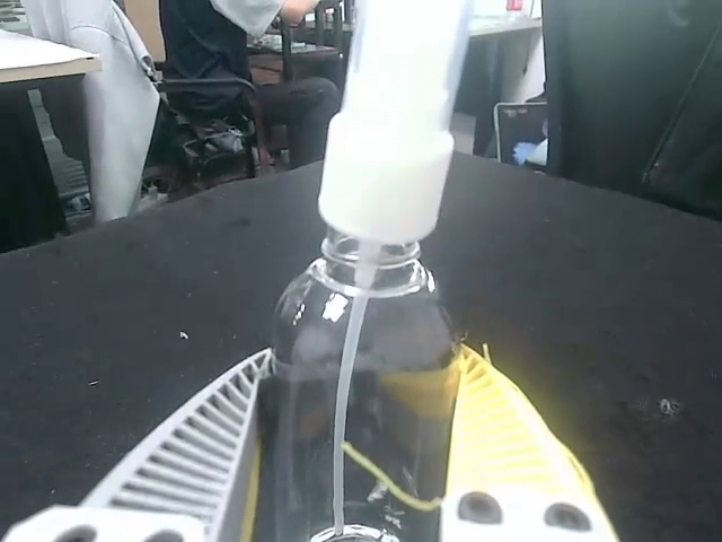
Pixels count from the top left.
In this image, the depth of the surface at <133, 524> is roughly 0.071m.
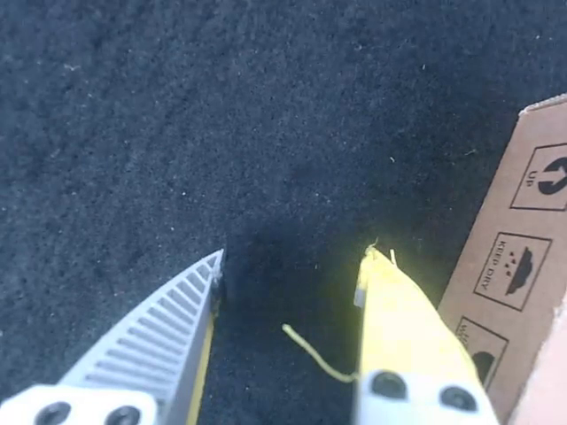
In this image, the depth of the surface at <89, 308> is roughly 0.134m.
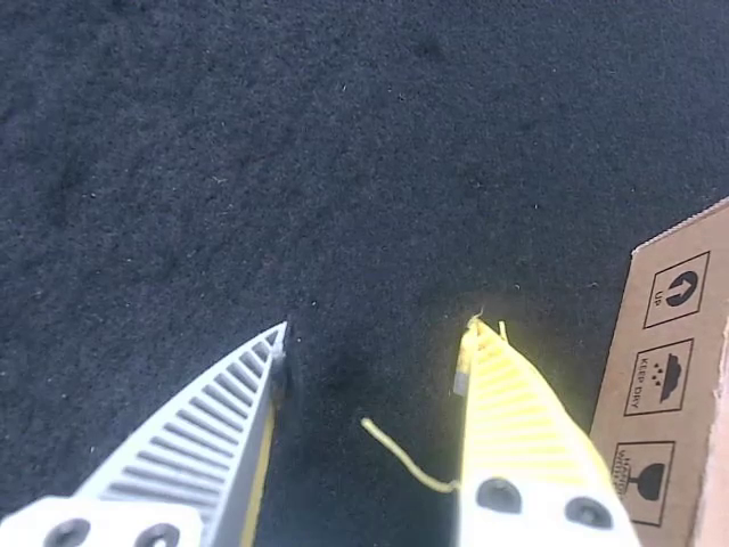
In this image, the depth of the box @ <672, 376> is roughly 0.146m.
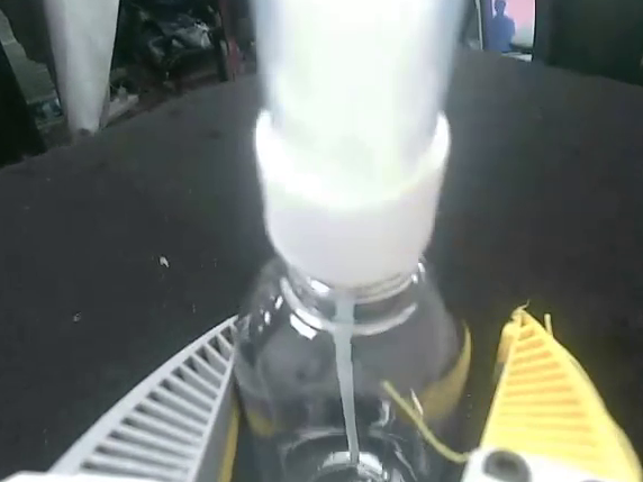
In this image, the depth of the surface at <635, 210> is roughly 0.255m.
